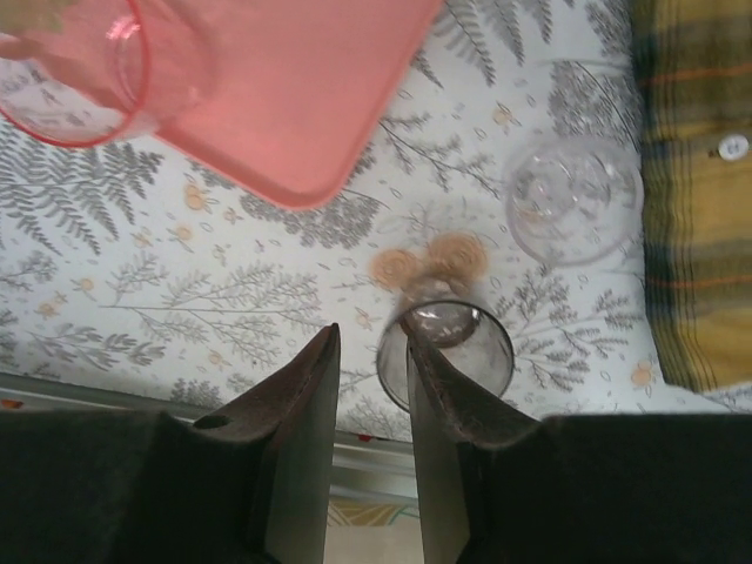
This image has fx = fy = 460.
[request] Which vertical rule-of-thirds line is the plaid cloth at <693, 44> nearer to: left or right?
A: left
B: right
[reply] B: right
[request] Compared with the spot now at the image centre, does the plaid cloth at <693, 44> slip out of the picture earlier or later when the camera turns right?
A: earlier
B: later
[reply] B: later
